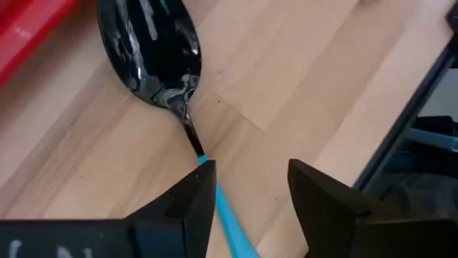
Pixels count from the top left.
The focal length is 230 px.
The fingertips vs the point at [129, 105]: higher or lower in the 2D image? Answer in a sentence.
The fingertips are lower in the 2D image.

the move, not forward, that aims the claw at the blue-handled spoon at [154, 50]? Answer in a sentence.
The end effector points straight at the blue-handled spoon at [154, 50] after shifting 43 millimetres to the left and 54 millimetres up.

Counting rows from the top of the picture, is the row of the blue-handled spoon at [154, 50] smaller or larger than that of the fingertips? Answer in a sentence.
The row number is smaller for the blue-handled spoon at [154, 50].

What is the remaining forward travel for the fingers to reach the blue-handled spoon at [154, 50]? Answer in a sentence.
Counting only the direction the gripper points, the blue-handled spoon at [154, 50] is ahead of the jaw tips by 8 millimetres.

